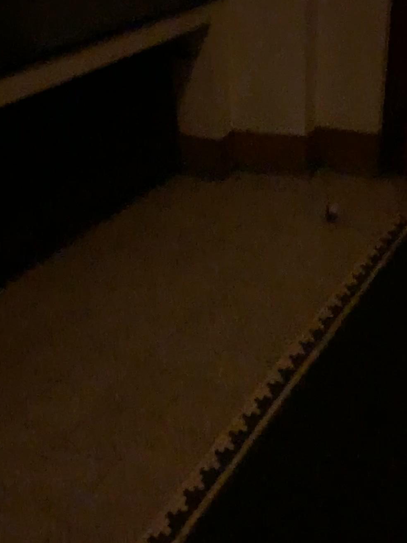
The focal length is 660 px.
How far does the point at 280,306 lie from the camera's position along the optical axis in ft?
7.93

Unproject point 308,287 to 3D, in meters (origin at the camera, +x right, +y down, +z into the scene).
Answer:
(0.40, 0.06, 2.50)

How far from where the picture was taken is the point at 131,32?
2.63 meters

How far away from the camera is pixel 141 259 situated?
275cm

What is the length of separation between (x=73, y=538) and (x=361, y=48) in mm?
2504

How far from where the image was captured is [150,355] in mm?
2236

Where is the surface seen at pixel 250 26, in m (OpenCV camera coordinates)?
(0.22, -1.18, 3.14)

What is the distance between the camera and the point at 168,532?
5.41 ft

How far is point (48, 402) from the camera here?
207cm

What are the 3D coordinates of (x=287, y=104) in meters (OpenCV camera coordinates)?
(0.42, -0.84, 3.27)

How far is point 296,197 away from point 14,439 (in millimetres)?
1769

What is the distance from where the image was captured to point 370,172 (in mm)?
3307

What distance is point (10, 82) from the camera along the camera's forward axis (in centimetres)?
219

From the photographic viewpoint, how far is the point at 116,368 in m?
2.19
